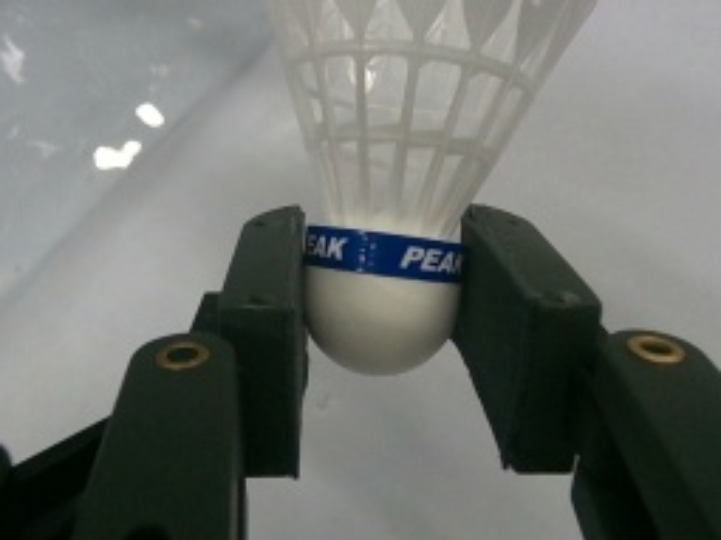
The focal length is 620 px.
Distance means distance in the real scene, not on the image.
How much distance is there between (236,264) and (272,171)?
0.11m

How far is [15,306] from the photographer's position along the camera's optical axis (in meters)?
0.18

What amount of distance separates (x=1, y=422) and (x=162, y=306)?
5.4 cm

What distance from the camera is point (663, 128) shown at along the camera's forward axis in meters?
0.18

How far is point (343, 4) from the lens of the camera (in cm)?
8.8

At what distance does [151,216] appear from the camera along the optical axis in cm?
18.8

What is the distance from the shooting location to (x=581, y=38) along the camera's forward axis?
0.659 feet

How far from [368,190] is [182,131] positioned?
0.12 m

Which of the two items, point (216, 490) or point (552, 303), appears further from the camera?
point (552, 303)

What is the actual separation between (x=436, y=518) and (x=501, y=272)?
0.08m

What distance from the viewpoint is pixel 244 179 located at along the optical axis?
0.19 meters

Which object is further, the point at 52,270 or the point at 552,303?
the point at 52,270

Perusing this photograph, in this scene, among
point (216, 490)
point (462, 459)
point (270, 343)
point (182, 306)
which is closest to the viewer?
point (216, 490)

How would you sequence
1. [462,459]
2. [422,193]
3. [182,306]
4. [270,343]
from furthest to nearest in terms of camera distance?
[182,306] > [462,459] > [422,193] > [270,343]

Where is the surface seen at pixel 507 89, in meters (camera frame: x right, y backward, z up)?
(0.022, -0.095, 0.028)

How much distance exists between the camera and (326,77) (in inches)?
3.68

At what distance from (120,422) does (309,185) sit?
0.435 feet

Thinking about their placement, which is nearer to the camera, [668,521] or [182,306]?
[668,521]

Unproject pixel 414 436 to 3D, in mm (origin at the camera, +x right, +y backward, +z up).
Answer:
(13, -154, -42)

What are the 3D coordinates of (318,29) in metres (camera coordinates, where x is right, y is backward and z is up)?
(-0.006, -0.091, 0.036)

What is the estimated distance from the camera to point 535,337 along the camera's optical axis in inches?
3.15

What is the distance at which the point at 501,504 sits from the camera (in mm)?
146

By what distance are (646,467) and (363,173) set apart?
58 mm
